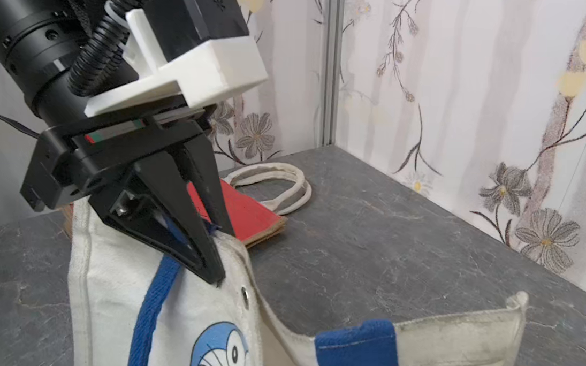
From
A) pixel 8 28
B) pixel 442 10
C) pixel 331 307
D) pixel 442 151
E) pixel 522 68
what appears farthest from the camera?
pixel 442 151

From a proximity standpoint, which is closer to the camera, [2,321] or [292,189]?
[2,321]

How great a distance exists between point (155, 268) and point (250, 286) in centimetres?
7.8

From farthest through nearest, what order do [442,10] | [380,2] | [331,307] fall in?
[380,2] > [442,10] > [331,307]

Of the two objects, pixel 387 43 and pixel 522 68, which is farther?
pixel 387 43

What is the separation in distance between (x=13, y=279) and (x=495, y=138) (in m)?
0.762

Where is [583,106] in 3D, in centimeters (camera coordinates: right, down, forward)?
(43.5, -10.8, 48.2)

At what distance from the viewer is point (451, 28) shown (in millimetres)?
640

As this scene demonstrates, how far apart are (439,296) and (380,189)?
311 mm

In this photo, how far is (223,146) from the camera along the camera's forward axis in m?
0.878

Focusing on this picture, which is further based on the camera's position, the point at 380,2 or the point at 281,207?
the point at 380,2

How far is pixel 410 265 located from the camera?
0.553 metres

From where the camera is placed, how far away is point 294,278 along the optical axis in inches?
21.03

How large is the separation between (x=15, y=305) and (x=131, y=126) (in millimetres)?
425

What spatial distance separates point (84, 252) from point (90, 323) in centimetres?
4.7

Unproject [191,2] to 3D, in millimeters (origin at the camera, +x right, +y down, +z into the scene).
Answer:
(-39, -68, 158)

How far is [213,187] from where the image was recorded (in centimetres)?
23.5

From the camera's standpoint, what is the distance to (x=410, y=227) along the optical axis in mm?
640

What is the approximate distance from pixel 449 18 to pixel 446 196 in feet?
1.049

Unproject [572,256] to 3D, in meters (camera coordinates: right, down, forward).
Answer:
(0.462, 0.112, 0.527)

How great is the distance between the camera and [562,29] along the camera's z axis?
488 millimetres

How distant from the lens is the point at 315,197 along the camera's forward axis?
737 millimetres

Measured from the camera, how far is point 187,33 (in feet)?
0.532
